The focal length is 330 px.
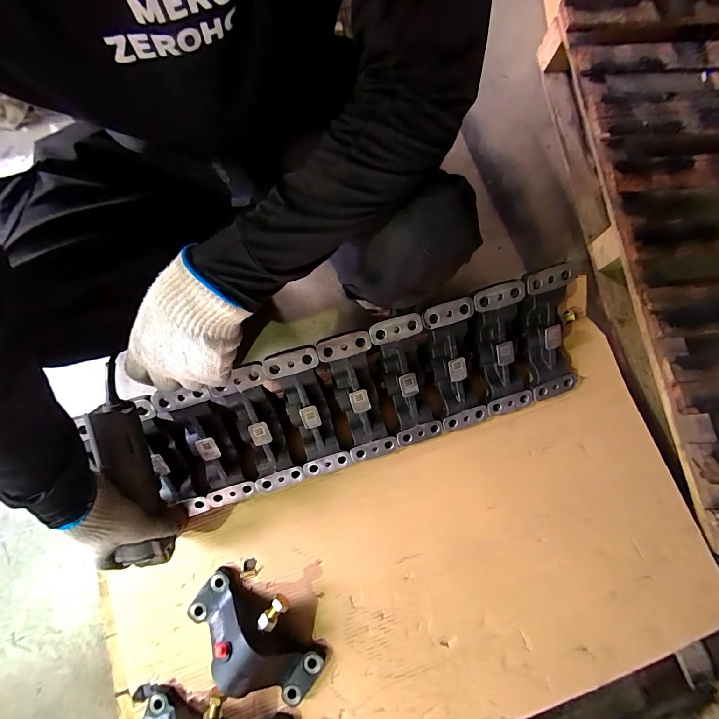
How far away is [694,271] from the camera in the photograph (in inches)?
38.31

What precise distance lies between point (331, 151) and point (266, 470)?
475mm

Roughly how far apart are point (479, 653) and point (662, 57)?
1.33 meters

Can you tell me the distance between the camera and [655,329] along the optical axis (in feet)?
2.29

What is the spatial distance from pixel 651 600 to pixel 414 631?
394 mm

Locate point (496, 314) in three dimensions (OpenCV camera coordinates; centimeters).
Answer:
(22.2, -7.3, 53.6)

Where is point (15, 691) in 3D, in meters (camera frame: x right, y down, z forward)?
(-0.635, 0.612, 0.612)

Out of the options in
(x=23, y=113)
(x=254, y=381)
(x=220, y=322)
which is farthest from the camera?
(x=23, y=113)

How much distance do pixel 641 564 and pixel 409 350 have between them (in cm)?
53.5

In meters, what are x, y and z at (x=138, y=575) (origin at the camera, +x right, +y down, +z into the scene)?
(-0.364, 0.357, 0.548)

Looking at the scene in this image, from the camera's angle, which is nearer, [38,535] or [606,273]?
[38,535]

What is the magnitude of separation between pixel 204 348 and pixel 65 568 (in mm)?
731

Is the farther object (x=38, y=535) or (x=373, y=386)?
(x=38, y=535)

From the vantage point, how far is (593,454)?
595 mm

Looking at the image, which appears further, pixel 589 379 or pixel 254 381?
pixel 589 379

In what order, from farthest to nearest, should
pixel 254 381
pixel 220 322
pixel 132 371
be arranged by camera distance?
pixel 254 381 > pixel 132 371 > pixel 220 322

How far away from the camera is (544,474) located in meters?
0.59

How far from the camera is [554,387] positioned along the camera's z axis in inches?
23.81

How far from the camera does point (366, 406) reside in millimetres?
539

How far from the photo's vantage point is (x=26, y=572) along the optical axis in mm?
658

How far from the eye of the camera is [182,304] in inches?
10.73

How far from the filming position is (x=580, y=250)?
86.5cm

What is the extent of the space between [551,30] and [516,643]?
4.441ft
